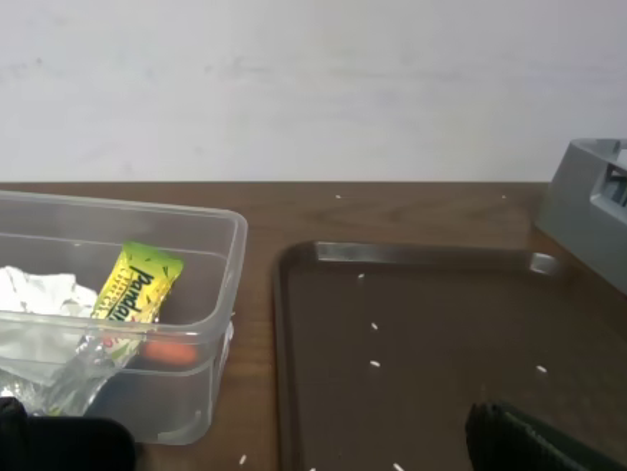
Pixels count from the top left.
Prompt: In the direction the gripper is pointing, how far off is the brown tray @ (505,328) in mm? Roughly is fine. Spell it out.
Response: Two hundred forty-seven millimetres

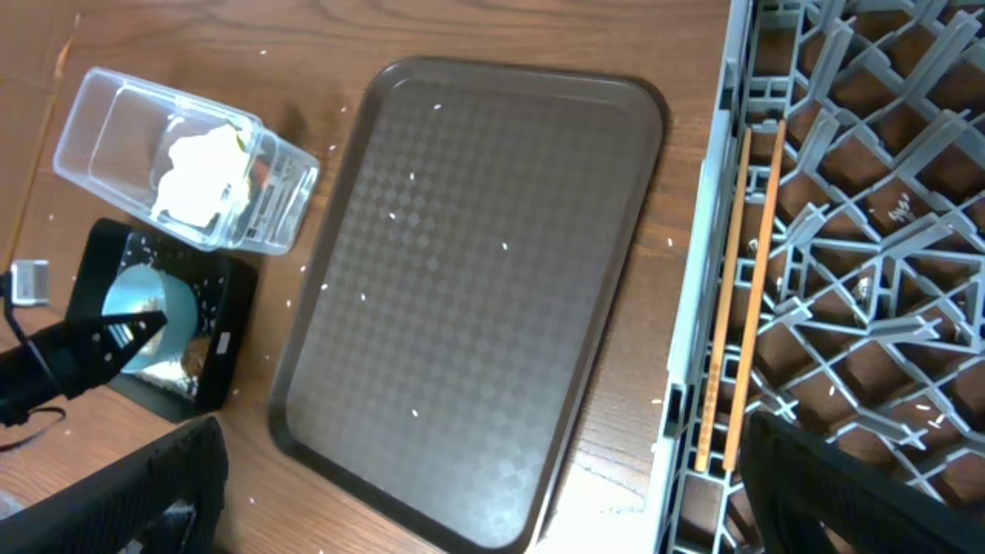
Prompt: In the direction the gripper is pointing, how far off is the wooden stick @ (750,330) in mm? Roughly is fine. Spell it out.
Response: Two hundred thirteen millimetres

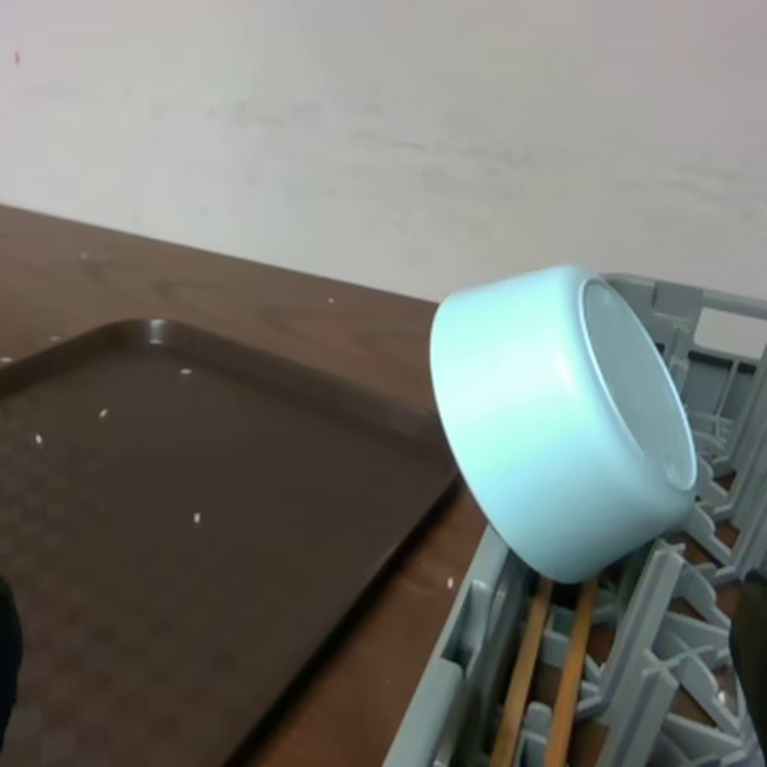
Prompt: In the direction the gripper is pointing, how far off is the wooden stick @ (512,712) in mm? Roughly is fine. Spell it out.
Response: One hundred nine millimetres

